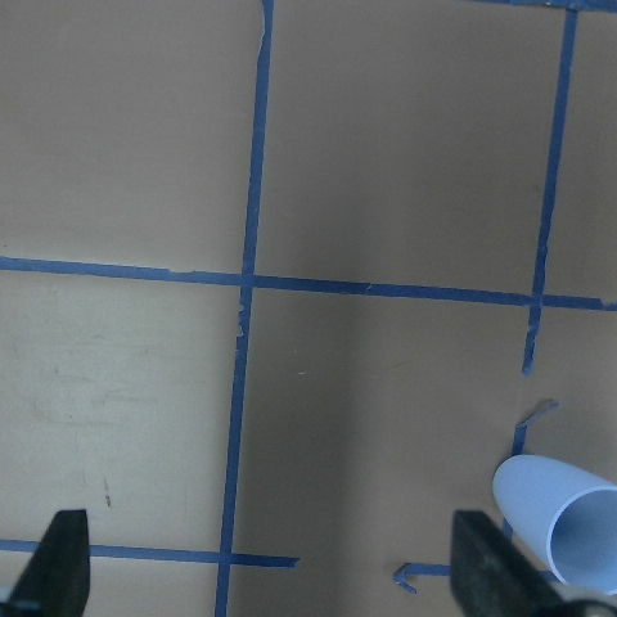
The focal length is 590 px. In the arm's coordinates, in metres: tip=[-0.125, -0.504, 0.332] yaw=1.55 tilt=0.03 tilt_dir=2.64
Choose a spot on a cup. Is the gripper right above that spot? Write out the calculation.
Cup: at (573, 549)
Going straight down, the gripper lands at: (230, 346)
Offset right in the image ≈ 0.262 m
Offset up in the image ≈ -0.155 m
Image right, in the arm's axes = (cos(yaw), sin(yaw)) = (cos(1.55), sin(1.55)) = (0.021, 1.000)
Image up, in the arm's axes = (-sin(yaw), cos(yaw)) = (-1.000, 0.021)
Move = offset right · image right + offset up · image up = 0.262 · (0.021, 1.000) + (-0.155) · (-1.000, 0.021) = (0.161, 0.259) m
Target = tip + move = (-0.125, -0.504) + (0.161, 0.259) = (0.036, -0.245) m
Length of the move = √(0.161² + 0.259²) = 0.305 m
Lined up (within 0.02 m)? 0.305 ≥ 0.02, so no
